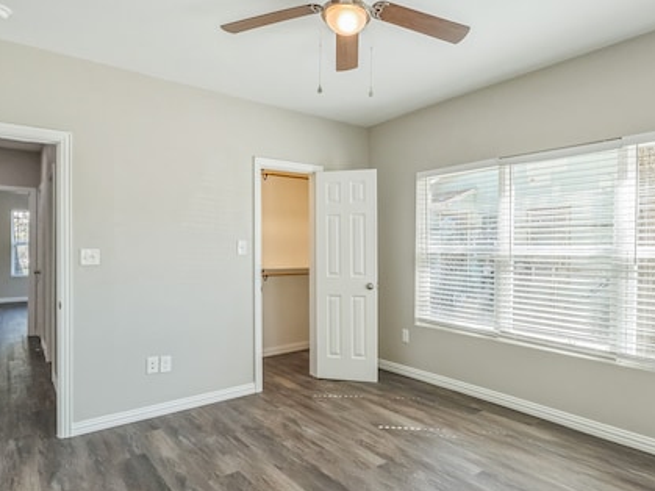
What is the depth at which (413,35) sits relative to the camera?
2.76m

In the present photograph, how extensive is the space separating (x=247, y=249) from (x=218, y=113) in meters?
1.19

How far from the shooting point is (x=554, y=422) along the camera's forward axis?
3.12m

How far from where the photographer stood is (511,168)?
3.46 meters

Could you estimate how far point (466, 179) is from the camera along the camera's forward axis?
12.7 ft

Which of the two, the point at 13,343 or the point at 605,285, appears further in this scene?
the point at 13,343

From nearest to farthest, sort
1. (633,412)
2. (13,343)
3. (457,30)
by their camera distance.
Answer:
(457,30)
(633,412)
(13,343)

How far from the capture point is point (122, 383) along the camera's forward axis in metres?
3.43

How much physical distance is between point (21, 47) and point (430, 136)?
10.5 ft

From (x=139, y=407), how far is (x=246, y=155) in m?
2.24

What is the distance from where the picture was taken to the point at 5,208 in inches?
405

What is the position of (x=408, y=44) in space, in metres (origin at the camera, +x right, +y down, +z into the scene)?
(0.55, -1.33, 2.91)

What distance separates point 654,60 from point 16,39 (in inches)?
160

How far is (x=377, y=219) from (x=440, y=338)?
1.39 meters

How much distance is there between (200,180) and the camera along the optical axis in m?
3.79

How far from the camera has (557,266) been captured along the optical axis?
10.3ft

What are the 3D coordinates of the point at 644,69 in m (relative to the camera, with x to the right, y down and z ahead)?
(2.03, -1.12, 2.66)

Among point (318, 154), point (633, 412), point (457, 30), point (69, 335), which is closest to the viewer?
point (457, 30)

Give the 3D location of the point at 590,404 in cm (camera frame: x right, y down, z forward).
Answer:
(186, 112, 292)

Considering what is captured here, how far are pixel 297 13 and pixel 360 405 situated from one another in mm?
2901

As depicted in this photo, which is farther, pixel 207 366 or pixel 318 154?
pixel 318 154

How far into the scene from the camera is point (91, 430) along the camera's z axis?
3.27 meters

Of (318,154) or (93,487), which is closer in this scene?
(93,487)
